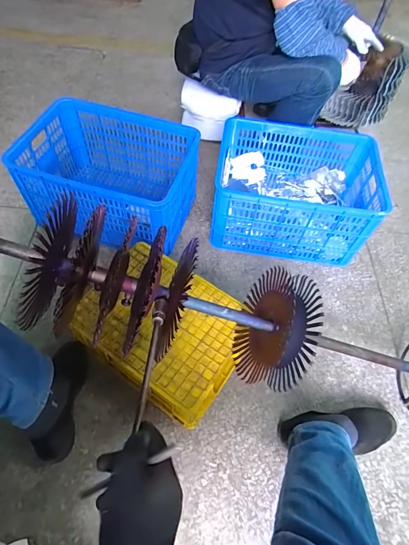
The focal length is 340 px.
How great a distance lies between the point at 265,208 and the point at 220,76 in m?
0.456

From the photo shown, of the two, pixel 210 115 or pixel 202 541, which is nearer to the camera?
pixel 202 541

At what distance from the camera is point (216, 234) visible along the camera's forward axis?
99.6 cm

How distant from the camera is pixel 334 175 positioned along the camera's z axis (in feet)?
3.458

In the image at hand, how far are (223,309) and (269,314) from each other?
0.106 meters

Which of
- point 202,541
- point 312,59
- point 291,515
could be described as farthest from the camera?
point 312,59

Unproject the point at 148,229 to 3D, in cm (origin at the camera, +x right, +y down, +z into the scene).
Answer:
(-15.1, -11.6, 91.0)

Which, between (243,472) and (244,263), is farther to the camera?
(244,263)

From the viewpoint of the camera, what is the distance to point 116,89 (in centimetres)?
137.8

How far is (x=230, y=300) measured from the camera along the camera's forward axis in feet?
2.662

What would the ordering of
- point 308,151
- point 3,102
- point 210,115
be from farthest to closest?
point 3,102 → point 210,115 → point 308,151

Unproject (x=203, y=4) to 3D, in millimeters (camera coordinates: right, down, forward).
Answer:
(-3, -756, 945)

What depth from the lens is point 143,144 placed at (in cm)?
105.3

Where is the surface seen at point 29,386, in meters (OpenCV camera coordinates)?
(-0.324, 0.211, 0.620)

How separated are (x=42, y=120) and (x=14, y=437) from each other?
805 mm

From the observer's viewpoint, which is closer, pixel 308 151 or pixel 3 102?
pixel 308 151

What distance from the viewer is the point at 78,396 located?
0.800 metres

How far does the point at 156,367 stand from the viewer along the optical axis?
71.8cm

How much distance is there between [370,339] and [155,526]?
76.9cm

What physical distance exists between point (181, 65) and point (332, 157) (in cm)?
55.7

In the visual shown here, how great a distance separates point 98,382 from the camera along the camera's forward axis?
2.718ft

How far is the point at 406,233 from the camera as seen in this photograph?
105.0 cm

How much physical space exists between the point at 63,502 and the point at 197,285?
1.750ft
